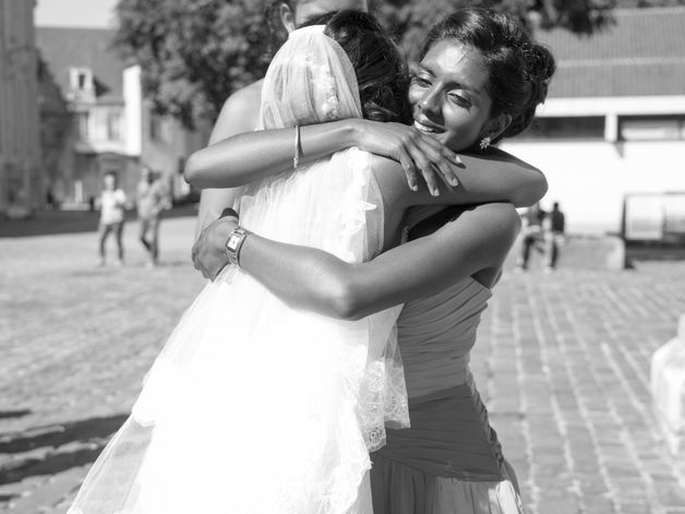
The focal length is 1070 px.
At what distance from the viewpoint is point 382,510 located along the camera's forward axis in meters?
2.44

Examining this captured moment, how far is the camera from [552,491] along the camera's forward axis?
549cm

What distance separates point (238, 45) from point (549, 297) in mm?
10858

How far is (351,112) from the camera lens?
7.27ft

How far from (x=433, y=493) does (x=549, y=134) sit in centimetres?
3026

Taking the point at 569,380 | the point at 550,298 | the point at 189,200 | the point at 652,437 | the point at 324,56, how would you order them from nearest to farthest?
the point at 324,56 < the point at 652,437 < the point at 569,380 < the point at 550,298 < the point at 189,200

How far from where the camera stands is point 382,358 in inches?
86.1

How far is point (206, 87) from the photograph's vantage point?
26538mm

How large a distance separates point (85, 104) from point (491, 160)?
73426 mm

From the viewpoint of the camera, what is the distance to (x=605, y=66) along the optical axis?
1356 inches

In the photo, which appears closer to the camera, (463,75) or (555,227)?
(463,75)

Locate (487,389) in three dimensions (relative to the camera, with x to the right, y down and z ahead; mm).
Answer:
(1067, 974, 7921)

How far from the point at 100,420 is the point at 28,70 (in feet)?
156

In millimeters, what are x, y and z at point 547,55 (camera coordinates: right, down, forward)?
(464, -458, 2434)

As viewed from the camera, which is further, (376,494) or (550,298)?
(550,298)

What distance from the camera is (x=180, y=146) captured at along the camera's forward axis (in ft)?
247

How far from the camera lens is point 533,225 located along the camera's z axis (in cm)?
1751

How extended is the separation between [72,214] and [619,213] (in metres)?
30.6

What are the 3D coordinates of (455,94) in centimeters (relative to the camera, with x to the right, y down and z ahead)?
(24, -34, 227)

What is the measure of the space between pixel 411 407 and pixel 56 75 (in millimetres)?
76634

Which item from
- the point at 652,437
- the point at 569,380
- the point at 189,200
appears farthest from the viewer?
the point at 189,200

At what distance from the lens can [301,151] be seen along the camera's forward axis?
2164 millimetres

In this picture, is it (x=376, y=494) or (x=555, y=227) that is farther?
(x=555, y=227)
